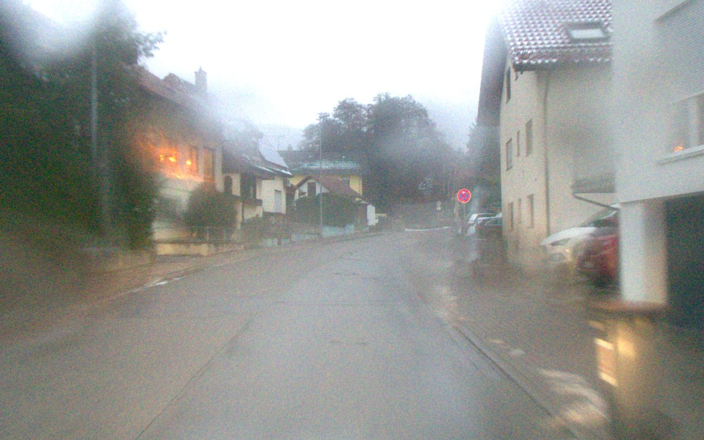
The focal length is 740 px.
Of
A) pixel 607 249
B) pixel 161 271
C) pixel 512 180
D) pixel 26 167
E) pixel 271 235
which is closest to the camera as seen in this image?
pixel 607 249

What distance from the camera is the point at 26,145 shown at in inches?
770

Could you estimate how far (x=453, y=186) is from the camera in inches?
1348

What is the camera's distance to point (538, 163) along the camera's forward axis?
25442 mm

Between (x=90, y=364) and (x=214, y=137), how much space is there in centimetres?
3092

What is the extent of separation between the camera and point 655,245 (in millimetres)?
13326

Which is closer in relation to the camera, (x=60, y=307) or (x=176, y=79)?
(x=60, y=307)

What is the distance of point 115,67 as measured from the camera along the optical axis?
801 inches

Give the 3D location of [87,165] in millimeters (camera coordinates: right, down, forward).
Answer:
(-7242, -1416, 20168)

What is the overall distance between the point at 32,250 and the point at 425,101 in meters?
20.1

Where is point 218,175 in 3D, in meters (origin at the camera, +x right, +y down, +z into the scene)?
(-6.99, -2.24, 38.81)

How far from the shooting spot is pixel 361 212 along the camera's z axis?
65.8 metres

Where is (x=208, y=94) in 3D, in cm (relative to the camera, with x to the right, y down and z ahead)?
(-853, -709, 4399)

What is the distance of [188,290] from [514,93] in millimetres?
18076

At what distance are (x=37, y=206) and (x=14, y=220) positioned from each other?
67 centimetres

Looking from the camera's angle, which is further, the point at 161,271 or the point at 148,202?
the point at 148,202

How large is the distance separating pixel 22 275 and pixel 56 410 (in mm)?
13449

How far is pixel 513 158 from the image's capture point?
31039 mm

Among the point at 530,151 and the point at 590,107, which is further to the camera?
the point at 530,151

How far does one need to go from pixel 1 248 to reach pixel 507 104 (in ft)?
71.1

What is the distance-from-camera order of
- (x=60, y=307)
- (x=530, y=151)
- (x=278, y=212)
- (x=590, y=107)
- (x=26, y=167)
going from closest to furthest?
(x=60, y=307) → (x=26, y=167) → (x=590, y=107) → (x=530, y=151) → (x=278, y=212)

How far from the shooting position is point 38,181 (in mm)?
19267

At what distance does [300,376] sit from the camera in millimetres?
7556
